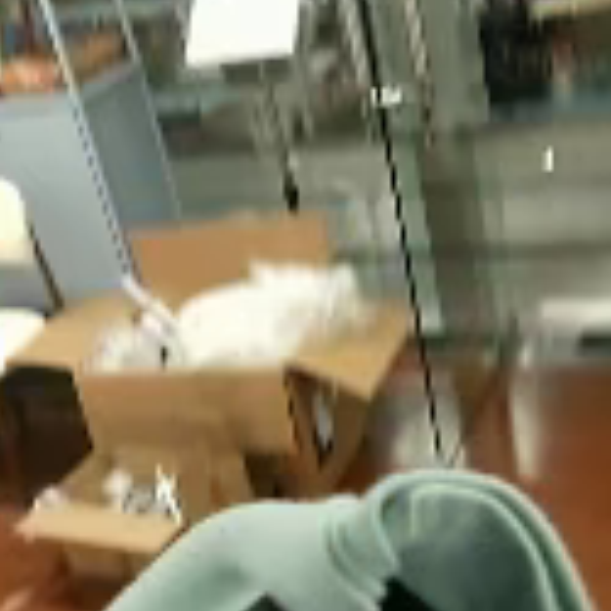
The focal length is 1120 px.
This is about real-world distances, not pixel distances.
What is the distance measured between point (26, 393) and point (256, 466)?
1.449 ft

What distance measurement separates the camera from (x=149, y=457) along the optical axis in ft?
4.025

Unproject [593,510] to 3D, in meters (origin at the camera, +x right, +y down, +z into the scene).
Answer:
(0.285, 0.203, 1.091)

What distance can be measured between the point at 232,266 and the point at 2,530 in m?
0.405

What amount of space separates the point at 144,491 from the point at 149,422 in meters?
0.087

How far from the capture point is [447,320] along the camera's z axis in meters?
1.504

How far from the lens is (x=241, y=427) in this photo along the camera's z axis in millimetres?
1145

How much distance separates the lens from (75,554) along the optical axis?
3.904 ft

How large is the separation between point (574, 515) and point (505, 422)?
0.192m

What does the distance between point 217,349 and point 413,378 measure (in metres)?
0.340

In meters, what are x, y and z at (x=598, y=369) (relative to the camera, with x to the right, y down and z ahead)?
(0.351, 0.076, 1.331)

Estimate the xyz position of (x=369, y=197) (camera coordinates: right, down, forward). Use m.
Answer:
(0.084, -0.142, 1.494)

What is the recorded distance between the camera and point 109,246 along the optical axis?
158.6cm

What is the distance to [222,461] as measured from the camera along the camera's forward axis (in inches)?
46.45

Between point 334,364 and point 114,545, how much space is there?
0.303m

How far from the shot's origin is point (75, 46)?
1.559 metres

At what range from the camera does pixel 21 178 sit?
1.615 meters

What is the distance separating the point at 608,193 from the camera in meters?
1.609
